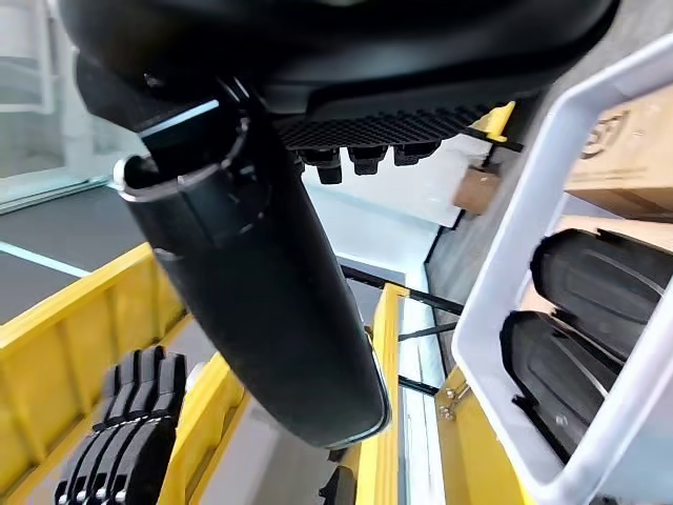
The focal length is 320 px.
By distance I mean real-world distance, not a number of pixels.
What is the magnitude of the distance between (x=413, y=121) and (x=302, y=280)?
40 millimetres

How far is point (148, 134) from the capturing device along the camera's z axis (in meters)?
0.06

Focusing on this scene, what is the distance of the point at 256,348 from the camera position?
0.07 metres

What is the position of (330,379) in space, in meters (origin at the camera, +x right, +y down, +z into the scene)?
(-0.001, 0.028, 0.076)

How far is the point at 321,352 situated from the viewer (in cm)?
7.2

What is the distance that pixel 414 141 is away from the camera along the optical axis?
3.07 inches

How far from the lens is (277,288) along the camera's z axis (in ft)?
0.20

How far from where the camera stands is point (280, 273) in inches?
2.40

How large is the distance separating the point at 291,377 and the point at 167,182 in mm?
48

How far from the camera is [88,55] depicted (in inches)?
1.86

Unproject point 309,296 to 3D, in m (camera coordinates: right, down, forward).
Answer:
(-0.005, 0.007, 0.065)

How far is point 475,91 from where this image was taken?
0.06 meters

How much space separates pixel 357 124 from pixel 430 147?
3.2cm

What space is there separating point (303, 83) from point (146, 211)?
34 millimetres

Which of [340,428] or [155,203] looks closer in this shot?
[155,203]

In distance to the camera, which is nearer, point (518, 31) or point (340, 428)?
point (518, 31)

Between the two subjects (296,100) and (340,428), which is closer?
(296,100)

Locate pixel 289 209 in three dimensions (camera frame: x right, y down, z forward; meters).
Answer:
(-0.009, -0.010, 0.060)

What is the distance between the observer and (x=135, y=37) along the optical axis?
45 millimetres
